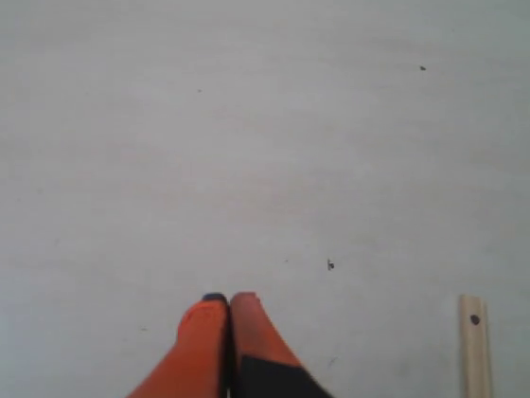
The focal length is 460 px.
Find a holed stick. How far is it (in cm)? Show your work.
Location: (476, 370)
Endpoints: (462, 373), (491, 372)
Size in the image = √((491 - 462)² + (373 - 372)²) = 29 px
Real size ≈ 2.2 cm
Depth = focal length · real size / size in the image = 460 · 2.2 / 29 = 34.9 cm
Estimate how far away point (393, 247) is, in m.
0.37
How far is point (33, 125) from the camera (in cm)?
35.7
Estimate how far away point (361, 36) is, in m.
0.47
